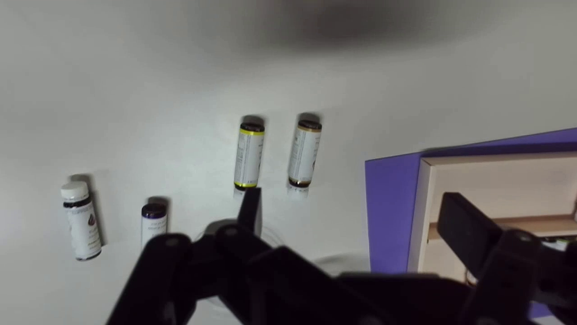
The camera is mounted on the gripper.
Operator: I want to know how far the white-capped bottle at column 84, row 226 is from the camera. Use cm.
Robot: 32.2 cm.
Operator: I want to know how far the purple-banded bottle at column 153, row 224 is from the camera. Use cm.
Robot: 33.3 cm.
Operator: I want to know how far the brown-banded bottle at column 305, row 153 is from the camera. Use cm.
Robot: 32.9 cm.
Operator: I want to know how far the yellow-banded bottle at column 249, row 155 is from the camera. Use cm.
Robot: 31.7 cm.
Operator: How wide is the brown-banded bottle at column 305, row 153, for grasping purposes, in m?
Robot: 0.026 m.
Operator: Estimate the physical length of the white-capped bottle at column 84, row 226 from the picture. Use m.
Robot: 0.081 m.
